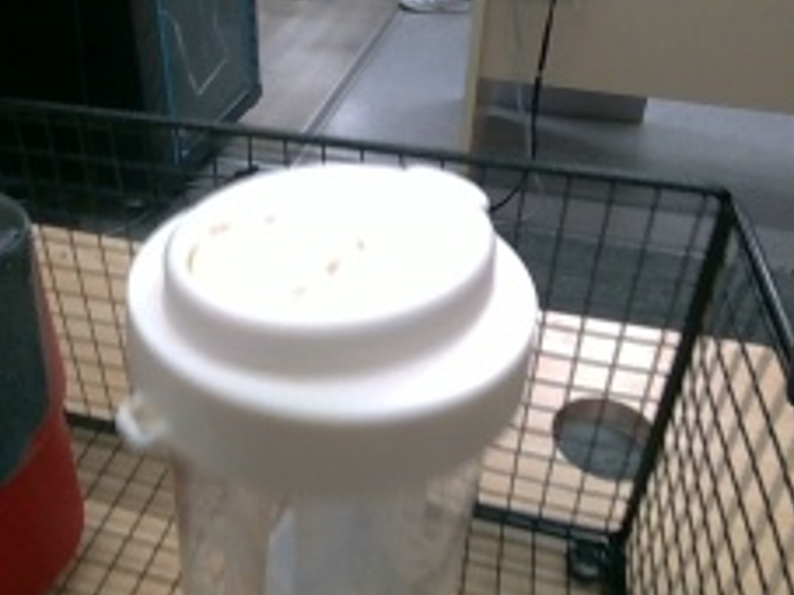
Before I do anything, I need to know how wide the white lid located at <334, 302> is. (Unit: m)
0.077
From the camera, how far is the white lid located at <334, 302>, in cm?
13.5
